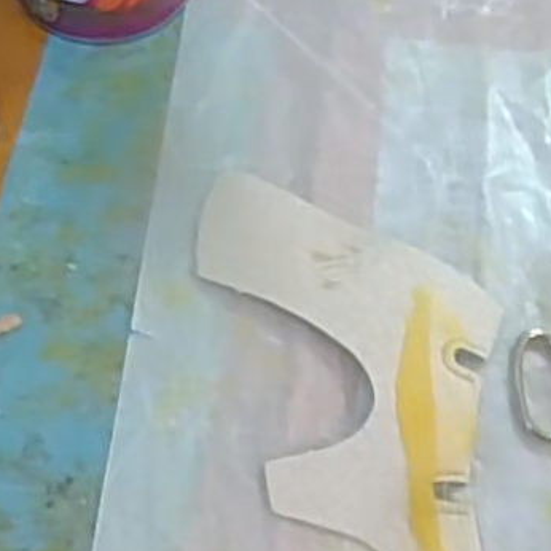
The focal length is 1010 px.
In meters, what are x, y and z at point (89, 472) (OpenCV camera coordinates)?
(-0.052, 0.055, 0.288)

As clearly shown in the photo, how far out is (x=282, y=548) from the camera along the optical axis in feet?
0.92

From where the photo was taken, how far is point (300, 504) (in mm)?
283

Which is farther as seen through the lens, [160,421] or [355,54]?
[355,54]

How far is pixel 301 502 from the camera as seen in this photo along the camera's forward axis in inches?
11.14

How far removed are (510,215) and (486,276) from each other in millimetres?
24

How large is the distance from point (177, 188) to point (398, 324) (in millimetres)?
85

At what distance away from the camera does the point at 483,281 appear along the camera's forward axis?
12.31 inches

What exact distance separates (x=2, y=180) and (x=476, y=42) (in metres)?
0.17

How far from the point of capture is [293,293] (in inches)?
12.04

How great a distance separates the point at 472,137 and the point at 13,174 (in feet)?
0.49

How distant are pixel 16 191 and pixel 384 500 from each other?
5.92 inches

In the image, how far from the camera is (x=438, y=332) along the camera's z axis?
0.30m

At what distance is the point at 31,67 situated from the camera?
1.144ft

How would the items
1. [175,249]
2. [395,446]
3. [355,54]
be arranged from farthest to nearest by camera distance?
[355,54] → [175,249] → [395,446]

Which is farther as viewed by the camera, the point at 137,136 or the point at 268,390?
the point at 137,136

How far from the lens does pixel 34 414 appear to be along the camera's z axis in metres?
0.29

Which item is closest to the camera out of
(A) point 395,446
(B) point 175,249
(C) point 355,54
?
(A) point 395,446

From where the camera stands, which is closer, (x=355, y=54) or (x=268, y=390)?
(x=268, y=390)

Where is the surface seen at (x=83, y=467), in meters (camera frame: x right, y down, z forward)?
(-0.053, 0.054, 0.289)

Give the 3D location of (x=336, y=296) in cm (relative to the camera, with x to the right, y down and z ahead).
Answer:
(1.9, 0.6, 30.4)

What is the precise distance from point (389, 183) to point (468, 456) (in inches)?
3.64

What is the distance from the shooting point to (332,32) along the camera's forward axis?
0.35 m
